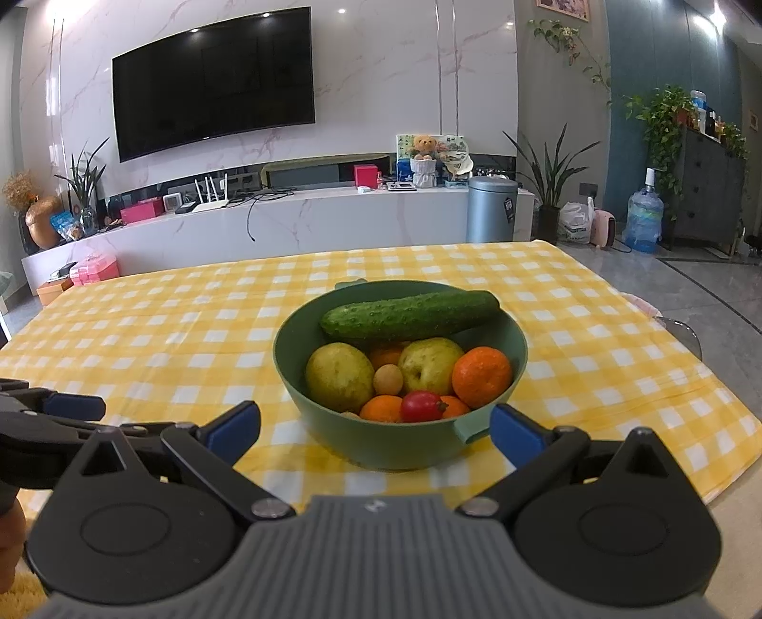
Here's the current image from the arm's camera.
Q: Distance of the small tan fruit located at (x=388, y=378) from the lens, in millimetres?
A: 284 mm
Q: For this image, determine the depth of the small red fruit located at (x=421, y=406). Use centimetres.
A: 24.3 cm
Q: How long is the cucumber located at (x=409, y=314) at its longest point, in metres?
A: 0.159 m
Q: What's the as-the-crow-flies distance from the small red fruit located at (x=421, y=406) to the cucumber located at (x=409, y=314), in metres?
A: 0.088 m
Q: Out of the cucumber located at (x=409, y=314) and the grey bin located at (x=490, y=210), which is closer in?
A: the cucumber
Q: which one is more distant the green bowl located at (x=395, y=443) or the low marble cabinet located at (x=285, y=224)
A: the low marble cabinet
